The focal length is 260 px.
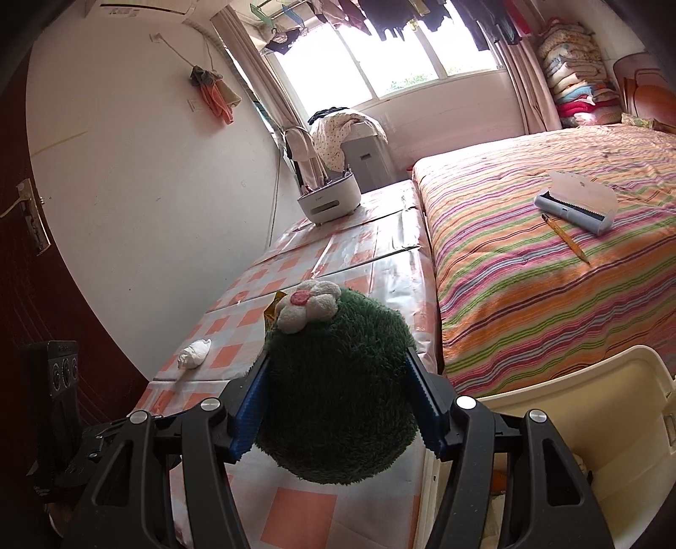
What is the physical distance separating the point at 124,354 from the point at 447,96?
9.710 feet

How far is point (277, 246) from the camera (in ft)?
2.953

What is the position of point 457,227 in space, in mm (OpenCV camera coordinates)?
(218, -110, 430)

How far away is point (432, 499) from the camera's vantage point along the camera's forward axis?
11.5 cm

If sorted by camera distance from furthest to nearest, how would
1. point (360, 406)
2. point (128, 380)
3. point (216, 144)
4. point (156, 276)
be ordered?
point (216, 144) → point (156, 276) → point (128, 380) → point (360, 406)

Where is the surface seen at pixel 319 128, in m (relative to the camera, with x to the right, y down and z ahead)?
(-0.155, -1.314, 1.858)

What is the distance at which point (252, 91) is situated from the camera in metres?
1.320

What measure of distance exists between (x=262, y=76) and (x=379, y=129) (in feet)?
3.494

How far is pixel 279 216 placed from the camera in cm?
141.0

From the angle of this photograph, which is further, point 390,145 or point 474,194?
point 390,145

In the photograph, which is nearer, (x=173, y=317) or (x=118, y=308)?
(x=118, y=308)

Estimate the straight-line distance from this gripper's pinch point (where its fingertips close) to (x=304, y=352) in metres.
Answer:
0.030

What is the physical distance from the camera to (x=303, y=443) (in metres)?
0.095

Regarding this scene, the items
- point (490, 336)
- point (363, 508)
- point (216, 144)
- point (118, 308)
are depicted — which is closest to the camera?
point (363, 508)

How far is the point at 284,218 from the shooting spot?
57.04 inches

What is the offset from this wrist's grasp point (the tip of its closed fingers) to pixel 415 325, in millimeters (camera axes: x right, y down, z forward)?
(83, 5, 144)

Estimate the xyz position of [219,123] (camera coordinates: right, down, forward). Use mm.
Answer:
(-624, -865, 1061)

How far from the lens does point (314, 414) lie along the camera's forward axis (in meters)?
0.097

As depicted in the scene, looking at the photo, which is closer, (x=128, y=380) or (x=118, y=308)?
(x=128, y=380)

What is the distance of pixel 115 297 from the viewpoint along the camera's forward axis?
54.7 cm

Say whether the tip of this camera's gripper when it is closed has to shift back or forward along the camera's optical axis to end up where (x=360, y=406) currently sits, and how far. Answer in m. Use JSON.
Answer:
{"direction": "back", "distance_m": 0.031}

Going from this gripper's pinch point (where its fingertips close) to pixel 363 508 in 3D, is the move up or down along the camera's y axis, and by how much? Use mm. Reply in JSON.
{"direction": "down", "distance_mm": 116}

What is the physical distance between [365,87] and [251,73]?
126.6cm

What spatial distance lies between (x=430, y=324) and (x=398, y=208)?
471 mm

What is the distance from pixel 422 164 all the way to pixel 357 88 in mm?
1615

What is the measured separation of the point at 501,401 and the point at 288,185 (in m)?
1.672

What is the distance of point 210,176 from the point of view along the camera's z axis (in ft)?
3.227
